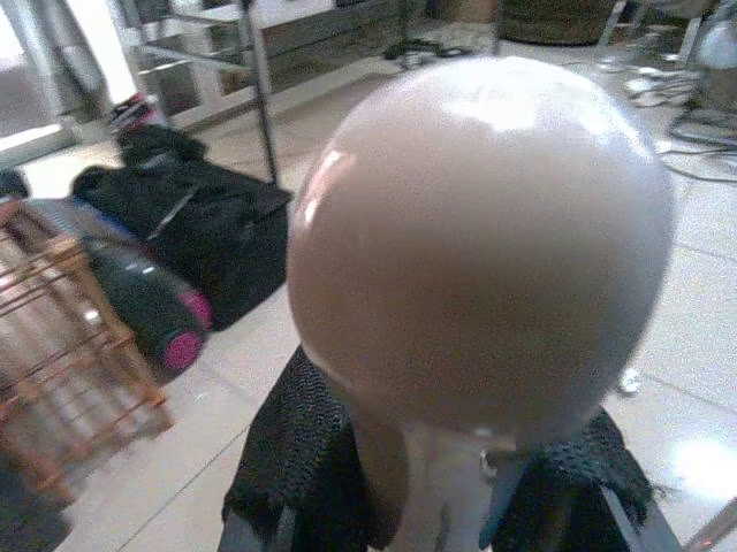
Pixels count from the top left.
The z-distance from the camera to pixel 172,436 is 93.0 centimetres.
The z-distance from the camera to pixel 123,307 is 92.4 centimetres.
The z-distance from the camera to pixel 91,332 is 81.7 centimetres.
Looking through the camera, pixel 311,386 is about 6.5 centimetres away.
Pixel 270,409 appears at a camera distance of 6.5 centimetres.
